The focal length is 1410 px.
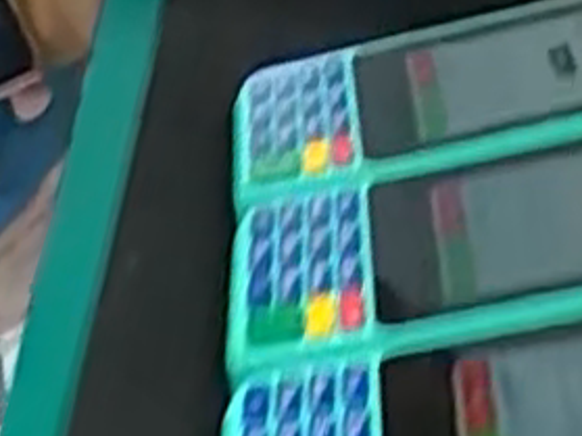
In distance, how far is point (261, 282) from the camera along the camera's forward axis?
0.384m

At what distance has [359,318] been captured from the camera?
354mm

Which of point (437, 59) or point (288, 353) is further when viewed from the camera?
point (437, 59)

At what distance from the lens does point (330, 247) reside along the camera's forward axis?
386 millimetres

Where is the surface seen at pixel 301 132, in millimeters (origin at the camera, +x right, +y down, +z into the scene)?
(3, -26, 440)

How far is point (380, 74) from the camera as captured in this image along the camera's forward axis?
0.469 m

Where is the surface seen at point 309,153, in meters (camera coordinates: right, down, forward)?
(0.006, -0.019, 0.426)

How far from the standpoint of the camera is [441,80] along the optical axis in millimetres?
460

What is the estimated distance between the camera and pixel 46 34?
0.653m

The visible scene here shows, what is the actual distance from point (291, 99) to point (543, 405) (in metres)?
0.160

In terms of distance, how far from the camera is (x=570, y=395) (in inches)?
12.71

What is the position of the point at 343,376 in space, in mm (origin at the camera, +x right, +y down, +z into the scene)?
(13, 38, 341)

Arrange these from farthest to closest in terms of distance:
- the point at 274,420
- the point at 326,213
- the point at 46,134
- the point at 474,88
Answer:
the point at 46,134 → the point at 474,88 → the point at 326,213 → the point at 274,420

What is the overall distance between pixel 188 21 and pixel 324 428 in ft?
0.933

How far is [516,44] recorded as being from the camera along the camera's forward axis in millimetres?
444

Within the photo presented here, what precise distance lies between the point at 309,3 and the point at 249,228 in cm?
23.3

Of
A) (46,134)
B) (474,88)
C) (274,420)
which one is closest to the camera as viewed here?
(274,420)

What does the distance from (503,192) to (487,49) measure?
73 millimetres

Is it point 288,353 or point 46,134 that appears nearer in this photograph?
point 288,353

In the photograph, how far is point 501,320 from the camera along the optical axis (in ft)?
1.135

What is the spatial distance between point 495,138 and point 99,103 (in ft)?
0.612

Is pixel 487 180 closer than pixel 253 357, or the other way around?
pixel 253 357

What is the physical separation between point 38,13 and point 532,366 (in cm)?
38.7
